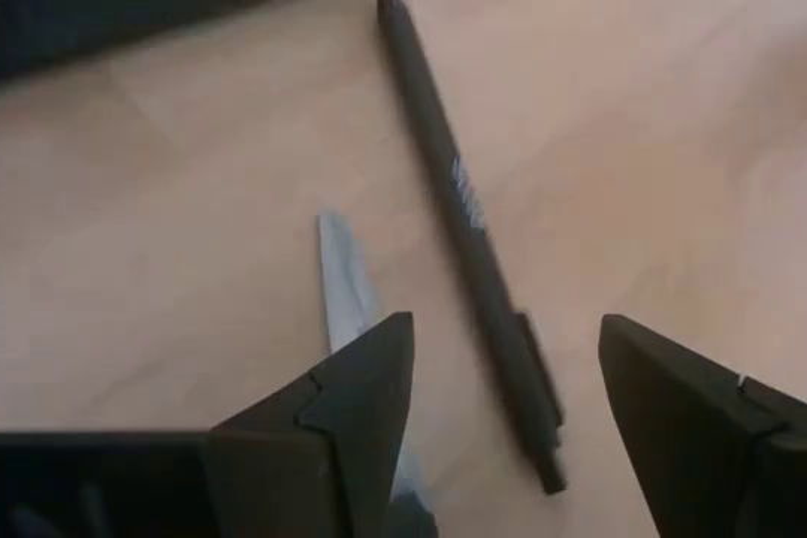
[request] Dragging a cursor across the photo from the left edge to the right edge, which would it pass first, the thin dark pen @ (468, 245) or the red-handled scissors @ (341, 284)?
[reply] The red-handled scissors
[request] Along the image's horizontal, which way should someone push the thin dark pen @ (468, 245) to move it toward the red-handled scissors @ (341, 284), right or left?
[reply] Left
